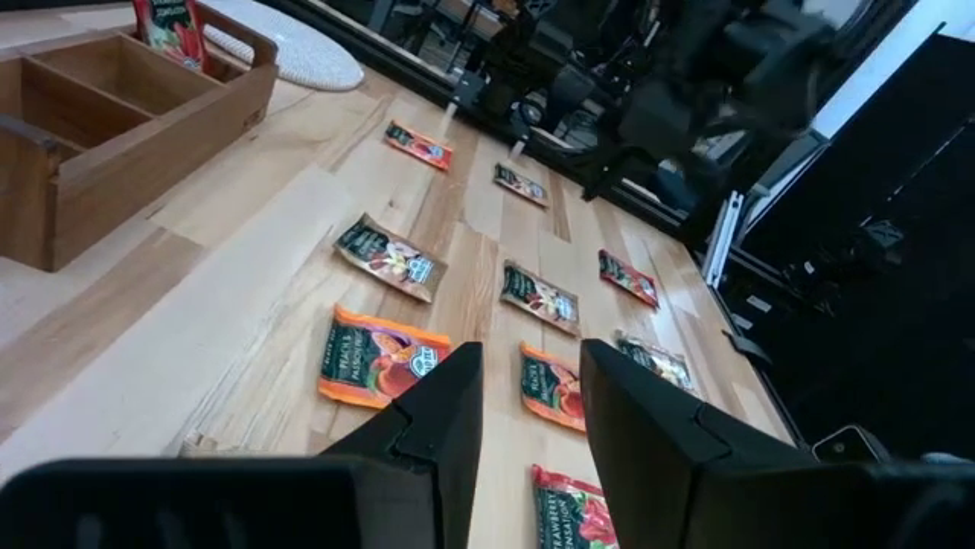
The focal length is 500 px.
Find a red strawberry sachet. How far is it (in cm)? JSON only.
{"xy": [617, 272], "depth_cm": 55.0}
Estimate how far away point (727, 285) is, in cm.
79.8
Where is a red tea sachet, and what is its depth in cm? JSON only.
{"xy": [168, 28], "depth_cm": 33.6}
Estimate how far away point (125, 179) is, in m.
0.24
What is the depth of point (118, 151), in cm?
22.9
